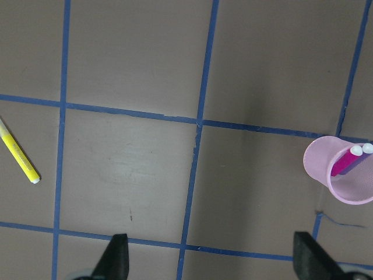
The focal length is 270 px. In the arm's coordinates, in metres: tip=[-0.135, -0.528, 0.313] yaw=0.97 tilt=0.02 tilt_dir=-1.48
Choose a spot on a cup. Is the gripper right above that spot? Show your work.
Cup: at (325, 169)
Going straight down, the gripper lands at: (198, 150)
Error right in the image ≈ 0.179 m
Error up in the image ≈ -0.014 m
Image right, in the arm's axes = (cos(yaw), sin(yaw)) = (cos(0.97), sin(0.97)) = (0.565, 0.825)
Image up, in the arm's axes = (-sin(yaw), cos(yaw)) = (-0.825, 0.565)
Move = error right × image right + error up × image up = 0.179 × (0.565, 0.825) + (-0.014) × (-0.825, 0.565) = (0.113, 0.140) m
Goal = tip + move = (-0.135, -0.528) + (0.113, 0.140) = (-0.022, -0.388) m
Length of the move = √(0.113² + 0.140²) = 0.180 m
Lined up (within 0.02 m)? 0.180 ≥ 0.02, so no
